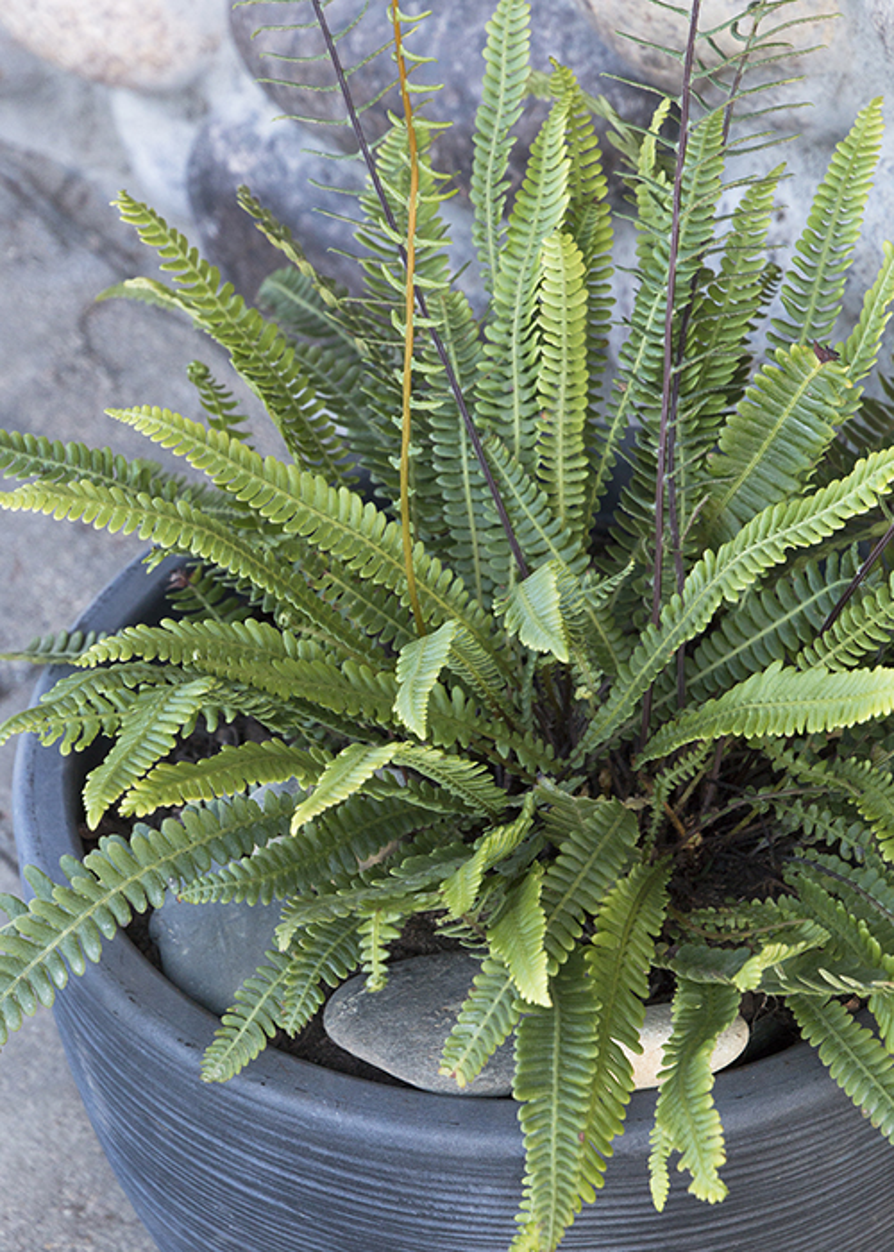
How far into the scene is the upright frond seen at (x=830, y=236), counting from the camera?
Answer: 83.2cm
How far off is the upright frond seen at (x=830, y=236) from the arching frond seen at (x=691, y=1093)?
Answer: 39.7cm
